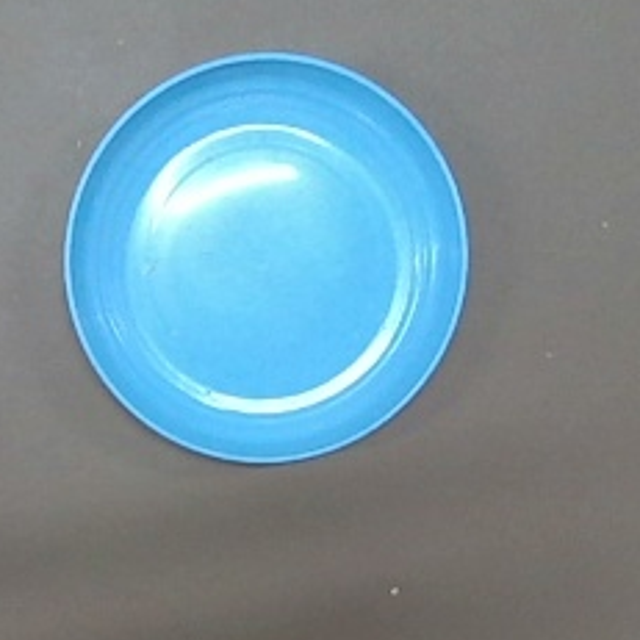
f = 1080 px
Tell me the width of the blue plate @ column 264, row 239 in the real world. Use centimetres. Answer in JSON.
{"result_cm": 19.8}
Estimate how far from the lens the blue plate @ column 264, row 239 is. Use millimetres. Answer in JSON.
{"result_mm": 542}
